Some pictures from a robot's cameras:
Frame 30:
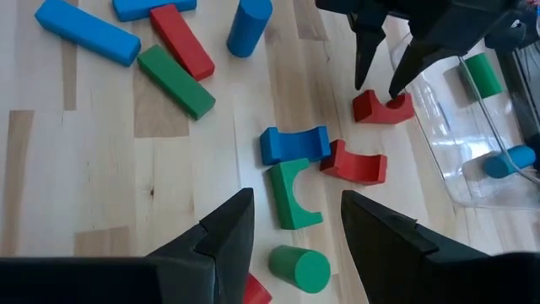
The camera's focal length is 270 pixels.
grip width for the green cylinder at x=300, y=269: 0.03 meters
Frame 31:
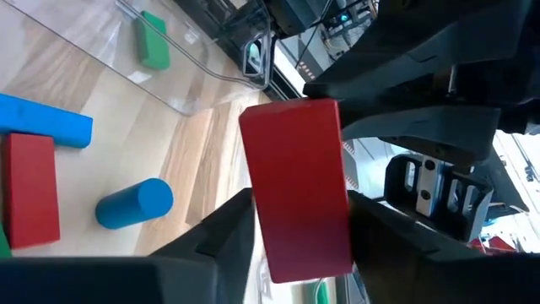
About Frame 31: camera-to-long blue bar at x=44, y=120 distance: 0.20 meters
